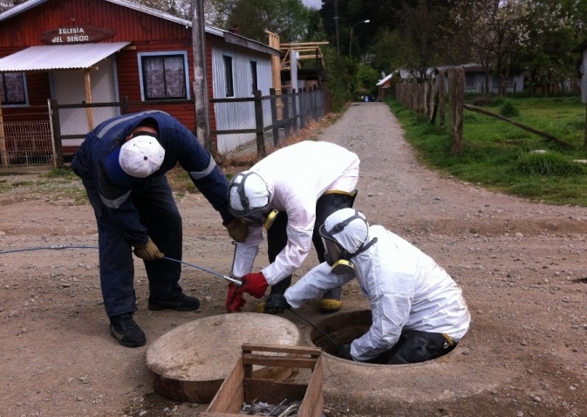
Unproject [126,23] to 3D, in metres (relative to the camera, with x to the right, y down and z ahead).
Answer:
(-4.16, -4.61, 15.75)

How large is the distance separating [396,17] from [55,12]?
52.2 m

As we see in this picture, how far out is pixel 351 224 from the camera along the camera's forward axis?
12.6 feet

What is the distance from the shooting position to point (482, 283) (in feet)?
17.4

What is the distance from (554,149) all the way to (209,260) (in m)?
7.33

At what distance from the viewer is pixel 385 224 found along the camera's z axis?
7.46 metres

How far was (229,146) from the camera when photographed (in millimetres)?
15756

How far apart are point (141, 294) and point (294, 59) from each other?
26096 millimetres

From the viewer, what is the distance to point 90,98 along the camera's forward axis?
1453 cm

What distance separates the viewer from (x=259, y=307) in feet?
15.8

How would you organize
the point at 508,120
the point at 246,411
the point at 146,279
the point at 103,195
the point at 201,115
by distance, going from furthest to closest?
the point at 201,115 > the point at 508,120 > the point at 146,279 > the point at 103,195 > the point at 246,411

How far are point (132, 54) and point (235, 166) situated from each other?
5.51 metres

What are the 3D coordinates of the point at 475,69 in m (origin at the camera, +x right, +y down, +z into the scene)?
(13.57, -10.36, 46.96)

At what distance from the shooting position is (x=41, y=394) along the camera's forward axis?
380 centimetres

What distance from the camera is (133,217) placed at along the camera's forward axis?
4192 millimetres

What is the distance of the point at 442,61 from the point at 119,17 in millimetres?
32788

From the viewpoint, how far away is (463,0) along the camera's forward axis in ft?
134

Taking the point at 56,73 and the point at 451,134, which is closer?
the point at 451,134

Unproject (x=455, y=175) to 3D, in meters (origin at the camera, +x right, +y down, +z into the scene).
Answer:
(2.70, -0.54, 10.50)

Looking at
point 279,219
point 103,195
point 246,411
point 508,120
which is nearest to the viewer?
point 246,411

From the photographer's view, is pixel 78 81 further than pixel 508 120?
Yes

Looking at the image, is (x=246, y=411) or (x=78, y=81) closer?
(x=246, y=411)

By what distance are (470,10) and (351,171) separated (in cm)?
3727
